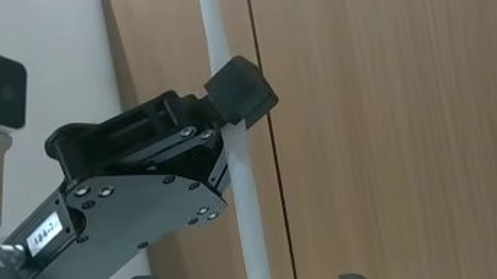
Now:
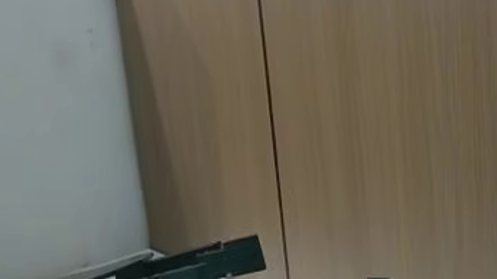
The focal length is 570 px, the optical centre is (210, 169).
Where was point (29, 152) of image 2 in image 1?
hidden
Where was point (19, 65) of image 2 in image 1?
[23, 160]
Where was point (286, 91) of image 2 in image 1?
[296, 176]
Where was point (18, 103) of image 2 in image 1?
[22, 198]
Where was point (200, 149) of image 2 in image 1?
[210, 238]
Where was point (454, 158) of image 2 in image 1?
[482, 242]
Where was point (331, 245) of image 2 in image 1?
out of view
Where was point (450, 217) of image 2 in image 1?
out of view
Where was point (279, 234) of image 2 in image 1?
out of view
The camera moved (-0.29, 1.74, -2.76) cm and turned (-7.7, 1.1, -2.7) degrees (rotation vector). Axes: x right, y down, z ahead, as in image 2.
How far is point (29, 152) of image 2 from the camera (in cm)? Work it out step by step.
Same point in image 1: hidden, so can't triangulate
Depth by eye ≈ 88.6 cm
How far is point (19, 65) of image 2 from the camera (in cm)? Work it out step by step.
Same point in image 1: (23, 160)
Lens distortion: small
With the camera's turn undone = (23, 160) rotated by (7.7, -1.1, 2.7) degrees = (11, 73)
Disparity in x = 11 − 19 = -8 px, too small to triangulate
Depth by eye ≈ 86.2 cm
